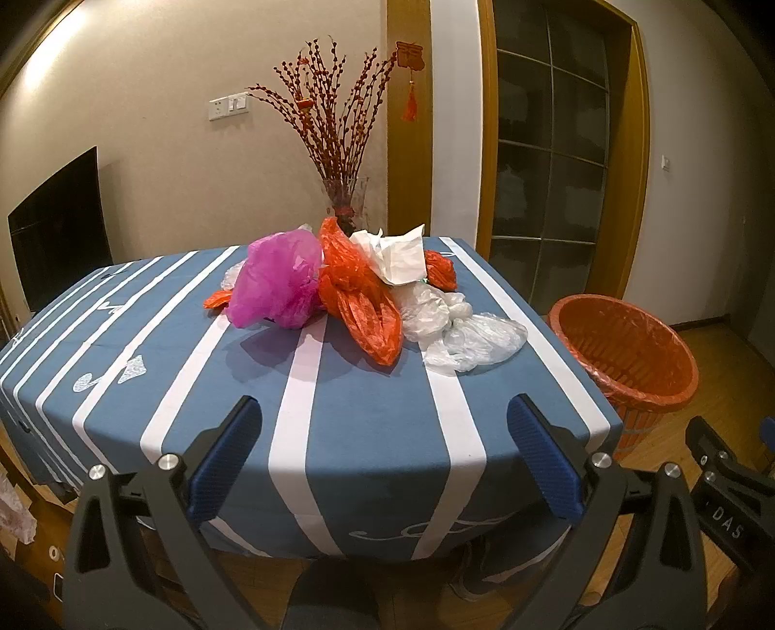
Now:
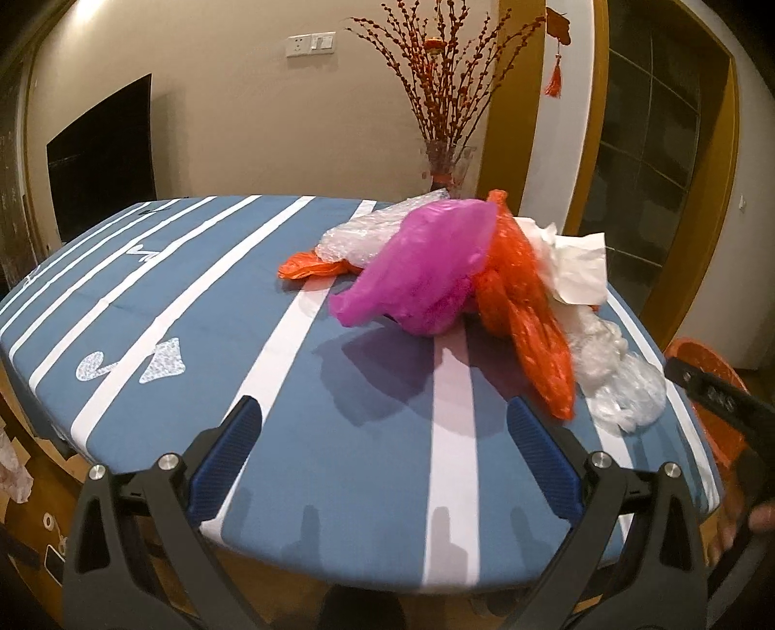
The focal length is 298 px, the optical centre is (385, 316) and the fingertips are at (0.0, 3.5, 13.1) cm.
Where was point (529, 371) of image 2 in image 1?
[354, 336]
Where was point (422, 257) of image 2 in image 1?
[264, 273]
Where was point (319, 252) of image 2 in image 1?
[223, 285]
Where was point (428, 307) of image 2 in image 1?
[284, 306]
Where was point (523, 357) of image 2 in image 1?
[349, 326]
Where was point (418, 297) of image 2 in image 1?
[276, 301]
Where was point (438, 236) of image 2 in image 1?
[266, 257]
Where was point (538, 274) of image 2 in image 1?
[369, 268]
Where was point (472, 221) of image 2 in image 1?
[291, 243]
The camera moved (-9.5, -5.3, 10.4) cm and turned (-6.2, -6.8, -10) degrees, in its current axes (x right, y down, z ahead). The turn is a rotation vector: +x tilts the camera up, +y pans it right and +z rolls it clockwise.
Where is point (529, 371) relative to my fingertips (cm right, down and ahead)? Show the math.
Same point in image 1: (354, 336)
Lens distortion: too large to triangulate
Depth by eye ≈ 18.6 cm
Right of the camera ≈ 9.9 cm
Down from the camera ≈ 3.8 cm
Offset = (right, down, depth) - fingertips = (9.9, 3.8, 18.6) - (0.0, 3.5, 13.1) = (9.9, 0.3, 5.5) cm
Would the fingertips close on that exact spot? no
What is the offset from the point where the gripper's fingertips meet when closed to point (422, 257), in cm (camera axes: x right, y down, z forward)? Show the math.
Same point in image 1: (264, 273)
Lens distortion: too large to triangulate
Depth by eye ≈ 16.1 cm
Right of the camera = (x - centre x) × depth / focal length = (422 - 385) × 16.1 / 298 = 2.0 cm
Down from the camera = (y - centre y) × depth / focal length = (257 - 316) × 16.1 / 298 = -3.2 cm
Offset = (right, down, depth) - fingertips = (2.0, -3.2, 16.1) - (0.0, 3.5, 13.1) = (2.0, -6.7, 3.0) cm
Would the fingertips close on that exact spot? no
